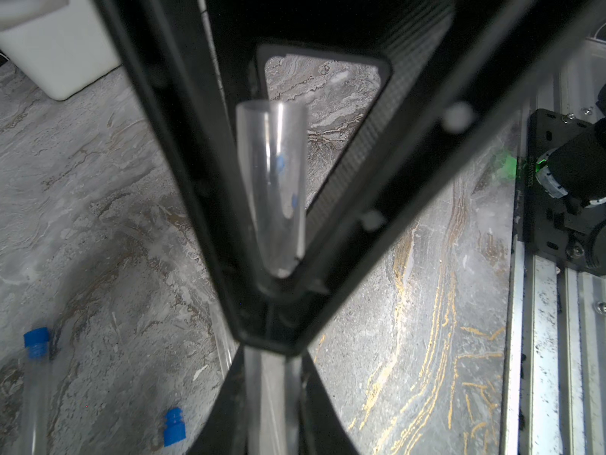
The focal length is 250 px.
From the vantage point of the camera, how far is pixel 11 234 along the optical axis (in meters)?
0.240

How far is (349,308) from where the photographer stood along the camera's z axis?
252 millimetres

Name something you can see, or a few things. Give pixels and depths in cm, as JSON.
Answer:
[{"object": "blue stopper", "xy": [36, 342], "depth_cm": 19.9}, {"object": "capped tube", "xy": [36, 402], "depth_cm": 19.4}]

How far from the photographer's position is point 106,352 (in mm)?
214

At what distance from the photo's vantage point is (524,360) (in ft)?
0.835

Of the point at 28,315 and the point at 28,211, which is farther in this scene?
the point at 28,211

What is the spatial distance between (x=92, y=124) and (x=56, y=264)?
0.176 m

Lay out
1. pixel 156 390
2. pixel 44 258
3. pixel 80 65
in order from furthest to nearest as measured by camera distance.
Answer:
1. pixel 80 65
2. pixel 44 258
3. pixel 156 390

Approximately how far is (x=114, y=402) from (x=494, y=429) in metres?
0.312

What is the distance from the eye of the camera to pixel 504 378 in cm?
24.8

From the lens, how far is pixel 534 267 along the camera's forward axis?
0.948 ft

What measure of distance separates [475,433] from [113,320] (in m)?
0.322

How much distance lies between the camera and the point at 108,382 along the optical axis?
20.7cm

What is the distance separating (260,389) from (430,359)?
21.7 cm

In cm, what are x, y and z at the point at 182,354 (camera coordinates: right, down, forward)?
(-10.8, 10.5, 22.1)

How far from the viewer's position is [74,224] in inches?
9.88

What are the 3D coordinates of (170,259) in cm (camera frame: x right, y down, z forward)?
(-13.7, 3.0, 24.9)

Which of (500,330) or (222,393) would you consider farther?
(500,330)
